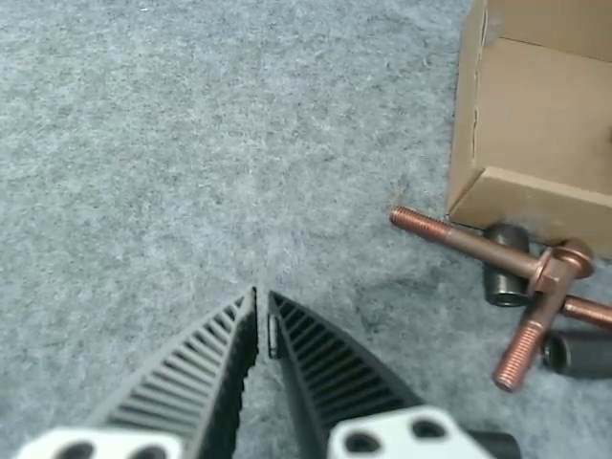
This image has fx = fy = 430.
Going straight from the dark sleeve at pixel x=504, y=279 to the surface at x=257, y=29 covers 19.2 cm.
The grey carpet at pixel x=190, y=133 lies at a distance from the long bolt at pixel x=464, y=242 of about 14.4 cm.
From the look of it, the dark sleeve at pixel x=504, y=279 is 18.7 cm from the camera.
In camera coordinates, the grey carpet at pixel x=190, y=133 has a depth of 22.4 cm.
